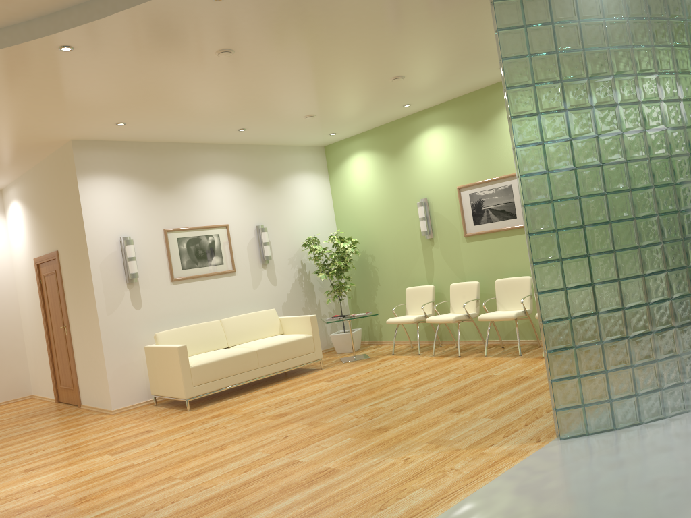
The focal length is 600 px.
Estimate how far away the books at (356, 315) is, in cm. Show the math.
Edges: (344, 316), (371, 313)
Physical span ≈ 38.3 cm
Span in the image = √((371 - 344)² + (316 - 313)²) = 27 px
Distance = focal length × physical span / span in the image = 600 × 38.3 / 27 = 851.1 cm
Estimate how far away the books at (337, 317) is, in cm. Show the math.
Edges: (325, 318), (347, 318)
Physical span ≈ 30.4 cm
Span in the image = 347 - 325 = 22 px
Distance = focal length × physical span / span in the image = 600 × 30.4 / 22 = 829.1 cm
